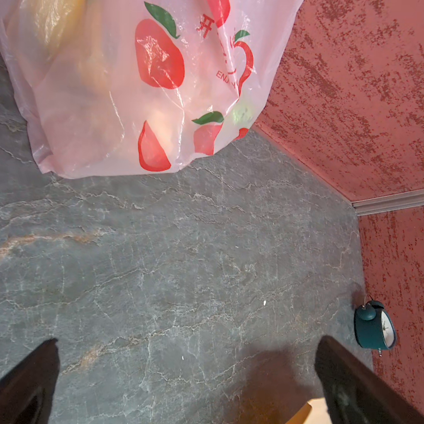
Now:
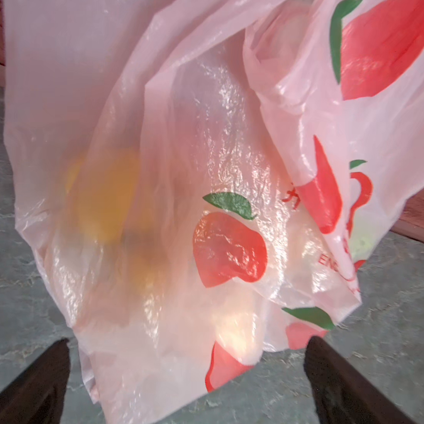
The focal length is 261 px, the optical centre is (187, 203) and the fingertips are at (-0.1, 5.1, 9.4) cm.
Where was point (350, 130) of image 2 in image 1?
out of view
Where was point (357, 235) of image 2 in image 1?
[244, 103]
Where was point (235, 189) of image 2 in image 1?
[166, 7]
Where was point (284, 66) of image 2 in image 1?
out of view
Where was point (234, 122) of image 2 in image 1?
out of view
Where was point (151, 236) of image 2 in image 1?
[104, 14]
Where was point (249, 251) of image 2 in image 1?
[173, 62]
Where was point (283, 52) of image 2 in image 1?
out of view
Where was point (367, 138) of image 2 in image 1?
[250, 11]
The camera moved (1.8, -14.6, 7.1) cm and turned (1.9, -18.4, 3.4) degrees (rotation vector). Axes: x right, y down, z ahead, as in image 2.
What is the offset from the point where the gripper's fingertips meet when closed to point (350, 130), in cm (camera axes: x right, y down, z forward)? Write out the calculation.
Match in image 1: out of view, so can't triangulate
Depth ≈ 16.9 cm
Right of the camera ≈ 10.5 cm
Down from the camera ≈ -4.4 cm
Offset = (right, down, depth) − fingertips = (10.5, -4.4, 16.9) − (-0.1, 5.1, 9.4) = (10.6, -9.5, 7.5) cm
Would the fingertips close on that exact spot? no
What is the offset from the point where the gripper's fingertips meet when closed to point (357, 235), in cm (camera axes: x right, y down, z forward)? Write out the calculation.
Match in image 1: (244, 103)
Lens distortion: small, but non-square pixels can throw off triangulation
Depth ≈ 23.1 cm
Right of the camera ≈ 15.0 cm
Down from the camera ≈ 2.6 cm
Offset = (right, down, depth) − fingertips = (15.0, 2.6, 23.1) − (-0.1, 5.1, 9.4) = (15.1, -2.5, 13.7) cm
Would the fingertips close on that exact spot? no
